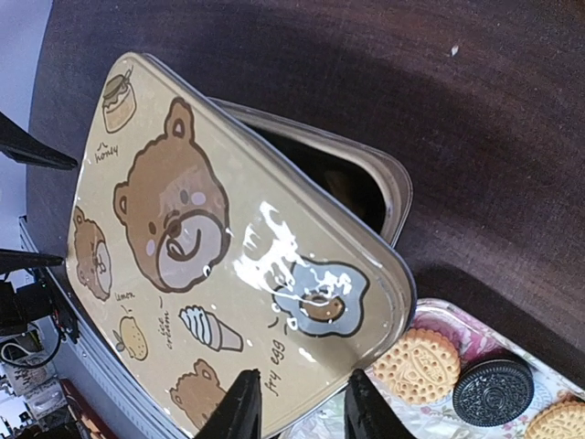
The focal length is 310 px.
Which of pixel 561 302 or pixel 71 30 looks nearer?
pixel 561 302

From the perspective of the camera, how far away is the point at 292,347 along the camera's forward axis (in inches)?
4.16

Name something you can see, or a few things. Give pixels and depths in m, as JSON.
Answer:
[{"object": "dark cookie", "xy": [494, 391], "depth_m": 0.120}]

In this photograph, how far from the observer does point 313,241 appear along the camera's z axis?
0.095 metres

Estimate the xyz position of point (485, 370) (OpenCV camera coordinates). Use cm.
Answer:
(9.4, 7.7, 12.2)

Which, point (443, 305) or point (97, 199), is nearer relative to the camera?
point (443, 305)

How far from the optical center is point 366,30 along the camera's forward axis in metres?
0.137

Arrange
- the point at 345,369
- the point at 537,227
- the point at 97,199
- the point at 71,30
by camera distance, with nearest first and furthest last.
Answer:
the point at 345,369
the point at 537,227
the point at 97,199
the point at 71,30

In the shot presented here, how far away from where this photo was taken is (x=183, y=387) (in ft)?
0.492

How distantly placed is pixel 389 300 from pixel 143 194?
0.380ft

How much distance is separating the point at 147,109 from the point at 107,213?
0.069 meters

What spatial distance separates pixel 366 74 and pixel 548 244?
0.123 meters

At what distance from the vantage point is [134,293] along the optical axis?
0.154m

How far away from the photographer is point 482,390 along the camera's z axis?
12.3 cm

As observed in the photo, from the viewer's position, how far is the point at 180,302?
13.5 cm

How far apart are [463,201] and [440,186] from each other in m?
0.014

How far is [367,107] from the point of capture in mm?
145

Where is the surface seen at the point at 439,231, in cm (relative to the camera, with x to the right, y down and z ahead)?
(6.9, 0.7, 13.9)
